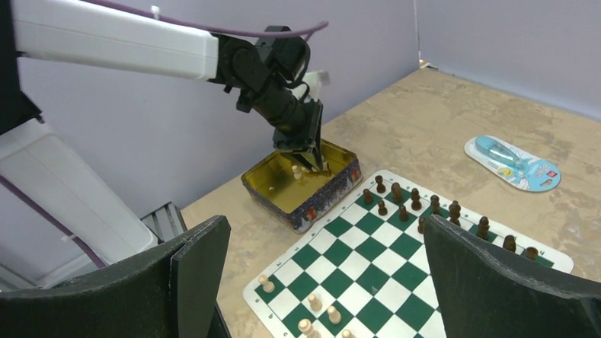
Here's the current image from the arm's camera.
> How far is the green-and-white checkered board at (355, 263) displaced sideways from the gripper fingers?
4.1 cm to the right.
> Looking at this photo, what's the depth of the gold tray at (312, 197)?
54.9 cm.
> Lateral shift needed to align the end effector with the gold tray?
2.6 cm to the left.
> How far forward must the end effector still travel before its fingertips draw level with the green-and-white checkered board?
14.2 cm.
